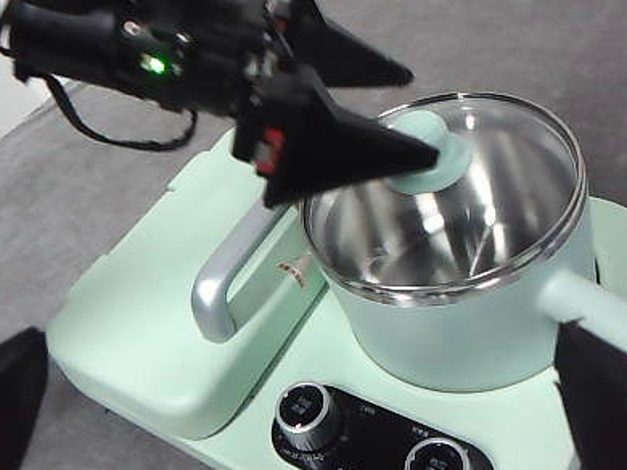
**For the lid, the stationary target, which direction must the knob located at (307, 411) be moved horizontally in the image?
Options: left | right**
right

**With this view, which vertical direction should the gripper go to line up with the knob?
Options: down | up**
down

**To head to the knob, should the lid move down or up in the image?
Options: up | down**
down

**If the gripper moves 90 millimetres forward, will its fingertips overshoot the knob?
Options: No | Yes**
No

